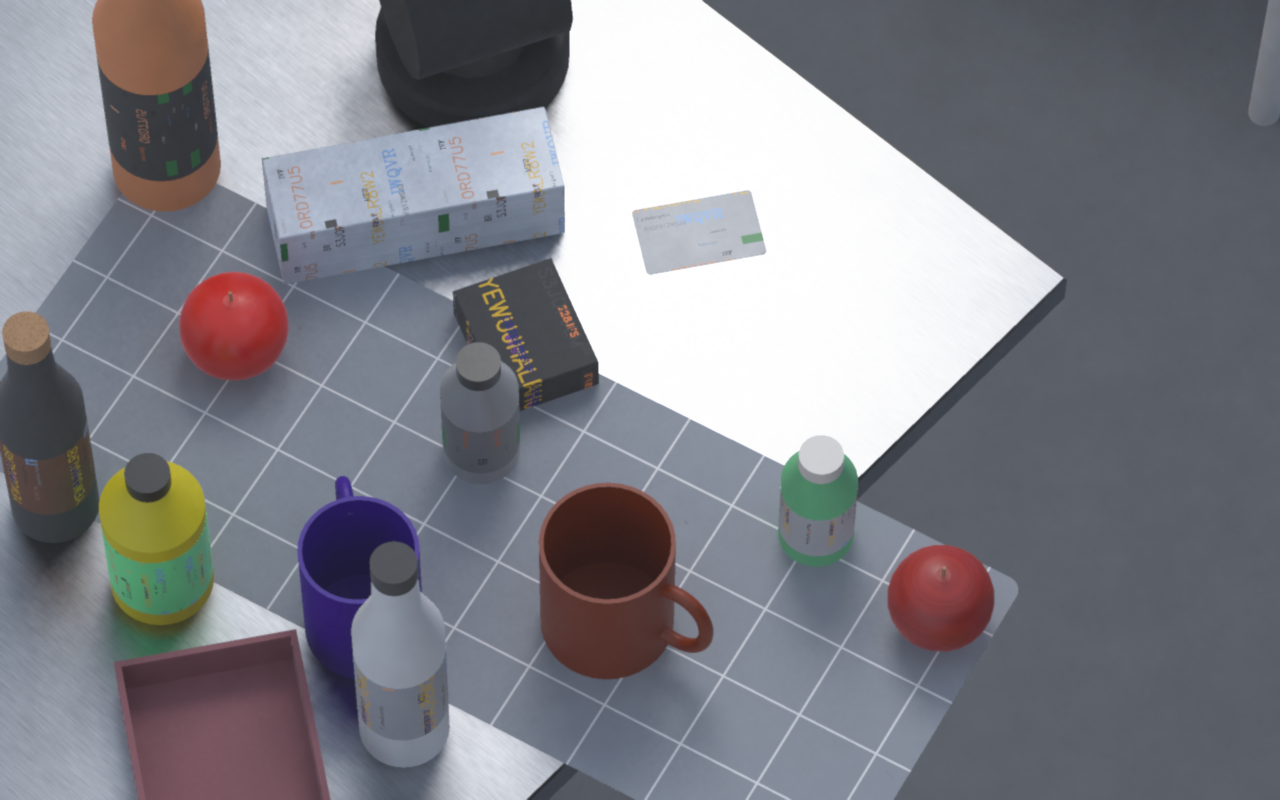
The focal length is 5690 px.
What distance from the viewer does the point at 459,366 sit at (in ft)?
12.37

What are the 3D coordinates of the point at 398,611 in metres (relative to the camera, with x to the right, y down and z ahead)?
(-0.153, 0.134, 3.595)

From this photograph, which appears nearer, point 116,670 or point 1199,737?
point 116,670

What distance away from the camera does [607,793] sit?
4785 mm

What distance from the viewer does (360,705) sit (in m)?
3.71

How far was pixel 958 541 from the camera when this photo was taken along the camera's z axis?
4906 mm

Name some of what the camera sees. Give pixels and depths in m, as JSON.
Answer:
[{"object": "box", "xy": [530, 331], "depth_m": 3.885}, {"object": "bottle", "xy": [480, 415], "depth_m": 3.787}]

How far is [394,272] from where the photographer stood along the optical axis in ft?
12.94

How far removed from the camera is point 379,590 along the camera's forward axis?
3577mm

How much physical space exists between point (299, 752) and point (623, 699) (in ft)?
0.71

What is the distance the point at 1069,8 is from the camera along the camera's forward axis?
5.18m

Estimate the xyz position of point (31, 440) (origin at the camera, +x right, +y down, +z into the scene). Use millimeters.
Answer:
(-397, 26, 3717)

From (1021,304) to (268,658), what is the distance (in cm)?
58.3

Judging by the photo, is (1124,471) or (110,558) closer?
(110,558)

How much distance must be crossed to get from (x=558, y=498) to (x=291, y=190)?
0.929 feet

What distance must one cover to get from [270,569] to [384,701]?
0.19 m

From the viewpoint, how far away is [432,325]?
3924 millimetres
